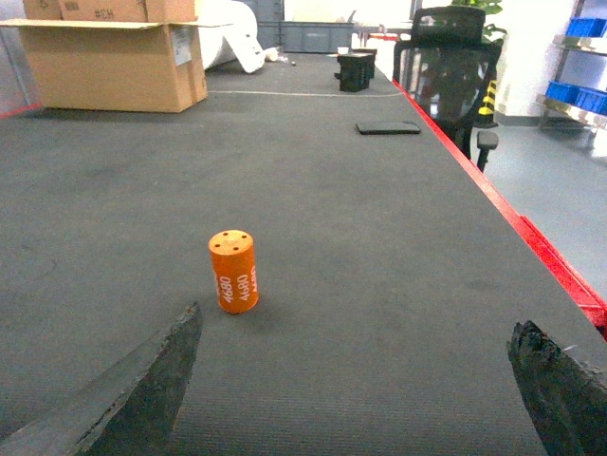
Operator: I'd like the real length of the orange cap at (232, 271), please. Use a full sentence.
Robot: Physically, the orange cap at (232, 271) is about 0.092 m in length.
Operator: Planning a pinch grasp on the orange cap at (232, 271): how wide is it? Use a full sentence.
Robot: The orange cap at (232, 271) has a width of 0.043 m.
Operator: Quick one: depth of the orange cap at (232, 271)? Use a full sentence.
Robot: The camera sees the orange cap at (232, 271) at a depth of 0.383 m.
